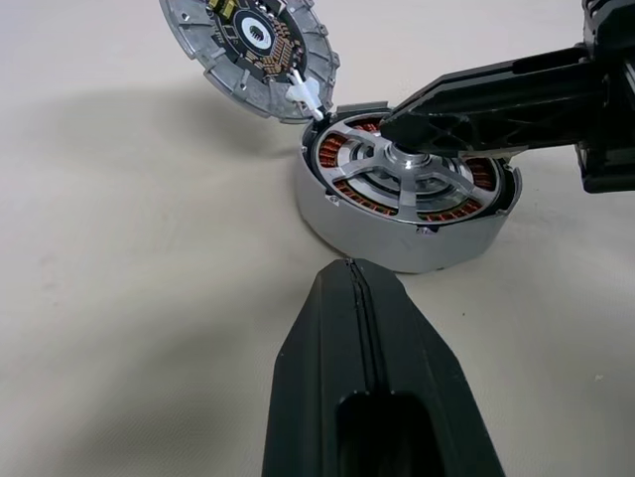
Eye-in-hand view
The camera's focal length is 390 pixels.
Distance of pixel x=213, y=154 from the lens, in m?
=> 0.198
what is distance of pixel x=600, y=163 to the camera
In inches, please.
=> 4.9
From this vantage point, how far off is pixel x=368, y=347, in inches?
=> 2.5
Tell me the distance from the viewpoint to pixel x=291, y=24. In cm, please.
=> 19.4
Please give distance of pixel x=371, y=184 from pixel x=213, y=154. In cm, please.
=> 8.4
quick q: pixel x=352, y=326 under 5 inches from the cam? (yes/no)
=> Yes
